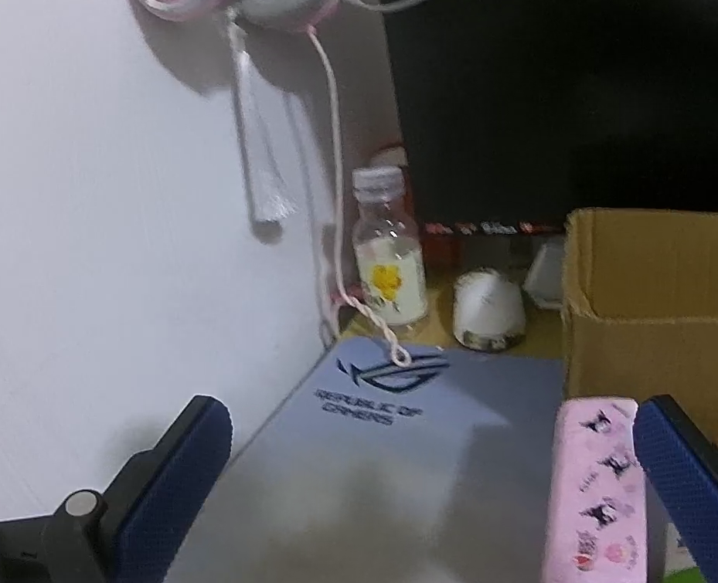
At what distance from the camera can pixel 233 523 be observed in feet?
0.873

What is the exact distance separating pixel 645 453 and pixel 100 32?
1.084ft

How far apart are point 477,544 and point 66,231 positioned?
11.10 inches

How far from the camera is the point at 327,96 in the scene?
1.560 ft

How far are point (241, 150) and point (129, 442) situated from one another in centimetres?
23.5

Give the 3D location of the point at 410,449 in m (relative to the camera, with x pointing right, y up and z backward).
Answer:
(0.032, -0.103, -0.299)

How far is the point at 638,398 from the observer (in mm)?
215

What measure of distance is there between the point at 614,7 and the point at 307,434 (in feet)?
1.189

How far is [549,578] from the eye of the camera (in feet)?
0.451

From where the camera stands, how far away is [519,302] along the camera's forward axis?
1.294 feet

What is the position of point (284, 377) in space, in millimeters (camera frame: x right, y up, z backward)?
(-68, -78, -422)

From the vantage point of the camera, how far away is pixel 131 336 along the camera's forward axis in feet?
0.920

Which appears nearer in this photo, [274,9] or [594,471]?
[594,471]

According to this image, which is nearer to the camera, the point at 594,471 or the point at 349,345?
the point at 594,471

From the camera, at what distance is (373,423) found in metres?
0.328

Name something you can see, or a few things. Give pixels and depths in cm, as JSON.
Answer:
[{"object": "pink tissue pack", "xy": [595, 518], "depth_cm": 15.1}]

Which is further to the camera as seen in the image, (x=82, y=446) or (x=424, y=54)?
(x=424, y=54)

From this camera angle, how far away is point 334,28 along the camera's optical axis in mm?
466
